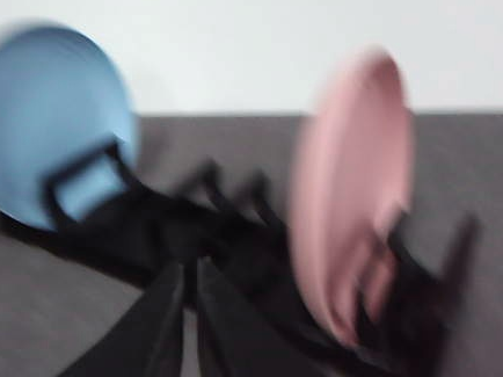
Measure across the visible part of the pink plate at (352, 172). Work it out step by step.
True span ≈ 17.7 cm
Opposite edges: (335, 336), (365, 50)
Apparent span = √((365 − 335)² + (336 − 50)²) = 288 px
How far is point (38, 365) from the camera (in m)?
0.37
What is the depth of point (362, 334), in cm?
34.6
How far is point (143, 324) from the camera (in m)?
0.08
